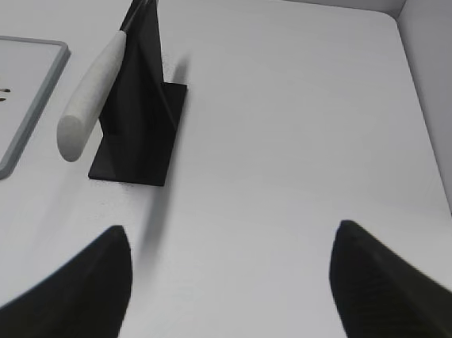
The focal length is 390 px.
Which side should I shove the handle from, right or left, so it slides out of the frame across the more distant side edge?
left
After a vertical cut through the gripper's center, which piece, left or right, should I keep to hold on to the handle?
left
